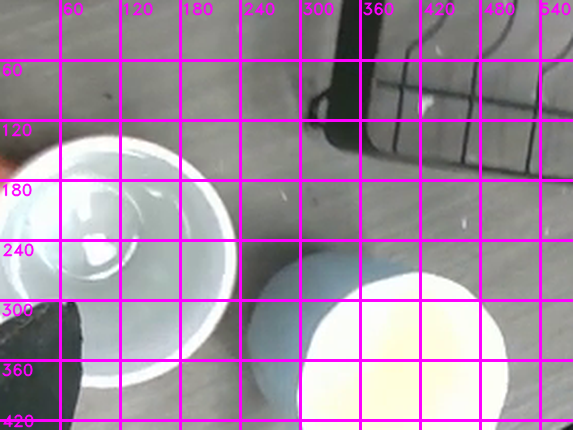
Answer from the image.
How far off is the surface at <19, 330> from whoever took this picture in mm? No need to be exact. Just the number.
128
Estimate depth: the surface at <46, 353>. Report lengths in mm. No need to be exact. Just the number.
135
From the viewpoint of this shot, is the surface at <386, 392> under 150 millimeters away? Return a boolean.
False
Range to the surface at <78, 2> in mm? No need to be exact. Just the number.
378
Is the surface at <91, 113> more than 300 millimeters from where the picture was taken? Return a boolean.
True
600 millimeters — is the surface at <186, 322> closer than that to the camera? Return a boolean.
True
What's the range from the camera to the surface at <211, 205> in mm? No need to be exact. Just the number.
298
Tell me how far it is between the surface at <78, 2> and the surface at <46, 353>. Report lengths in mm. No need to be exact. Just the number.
271
